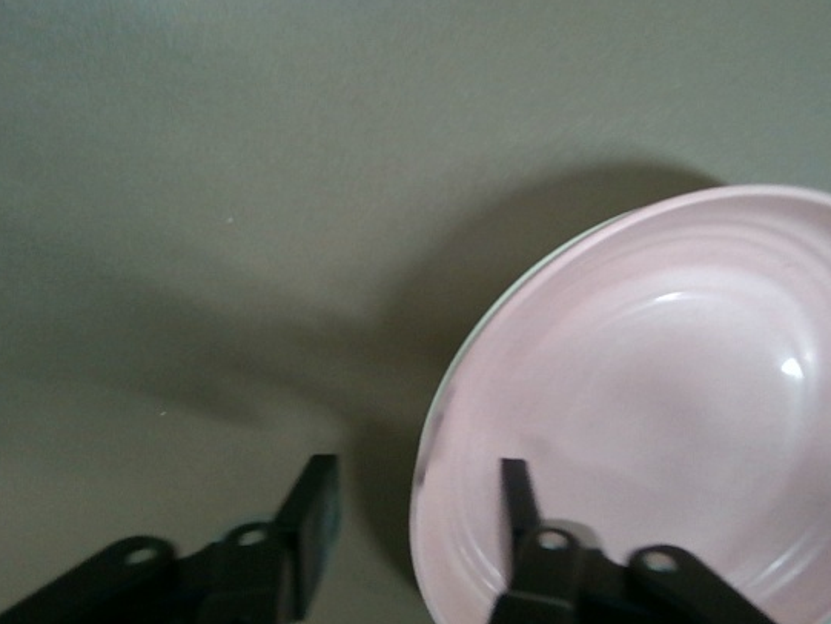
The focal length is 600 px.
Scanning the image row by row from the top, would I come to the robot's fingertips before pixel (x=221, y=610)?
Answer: Yes.
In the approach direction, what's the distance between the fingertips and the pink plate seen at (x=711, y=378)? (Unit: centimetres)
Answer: 4.5 cm.
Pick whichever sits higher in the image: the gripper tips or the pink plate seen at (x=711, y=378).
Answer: The pink plate seen at (x=711, y=378).
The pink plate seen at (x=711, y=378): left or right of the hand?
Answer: Right.
